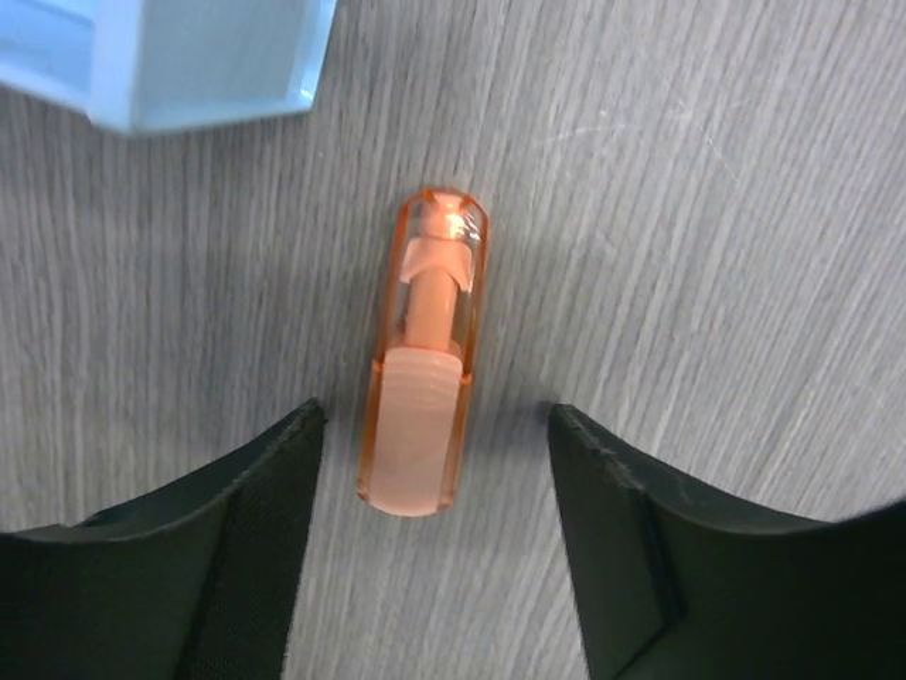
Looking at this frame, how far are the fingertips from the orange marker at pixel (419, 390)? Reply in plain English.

16 millimeters from the fingertips.

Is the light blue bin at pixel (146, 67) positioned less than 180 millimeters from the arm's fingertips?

yes

